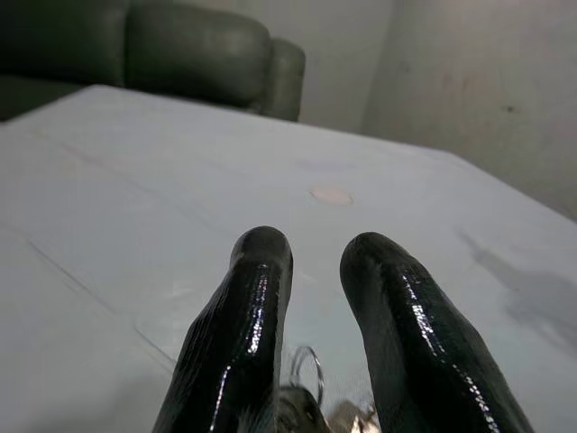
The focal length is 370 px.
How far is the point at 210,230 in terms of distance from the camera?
30.1 cm

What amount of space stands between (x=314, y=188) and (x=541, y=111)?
703 mm

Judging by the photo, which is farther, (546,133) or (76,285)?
(546,133)

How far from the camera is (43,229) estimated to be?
0.252 metres

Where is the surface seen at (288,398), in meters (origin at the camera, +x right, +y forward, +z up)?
(-0.002, 0.160, -0.082)

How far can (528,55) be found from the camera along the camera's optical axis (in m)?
0.854

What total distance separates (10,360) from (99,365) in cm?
3.8

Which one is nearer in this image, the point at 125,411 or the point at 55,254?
the point at 125,411

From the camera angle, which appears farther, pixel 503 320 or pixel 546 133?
pixel 546 133

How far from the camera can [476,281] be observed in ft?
1.044

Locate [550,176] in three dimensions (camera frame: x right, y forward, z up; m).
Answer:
(0.581, 0.806, 0.088)

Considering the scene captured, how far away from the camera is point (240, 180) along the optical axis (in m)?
0.411

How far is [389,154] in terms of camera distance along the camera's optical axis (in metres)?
0.740

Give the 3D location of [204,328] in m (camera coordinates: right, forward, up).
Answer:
(-0.016, 0.064, -0.020)

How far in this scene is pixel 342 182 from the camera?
0.479m

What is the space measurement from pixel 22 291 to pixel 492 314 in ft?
1.045

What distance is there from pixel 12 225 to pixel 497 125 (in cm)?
98.7

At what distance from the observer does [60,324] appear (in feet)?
0.606

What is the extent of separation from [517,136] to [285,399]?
920 mm

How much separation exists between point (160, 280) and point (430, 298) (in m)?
0.201

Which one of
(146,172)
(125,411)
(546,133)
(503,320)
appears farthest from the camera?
(546,133)

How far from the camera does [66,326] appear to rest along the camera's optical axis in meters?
0.184

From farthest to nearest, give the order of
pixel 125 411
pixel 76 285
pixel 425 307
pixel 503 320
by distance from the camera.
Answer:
1. pixel 503 320
2. pixel 76 285
3. pixel 125 411
4. pixel 425 307
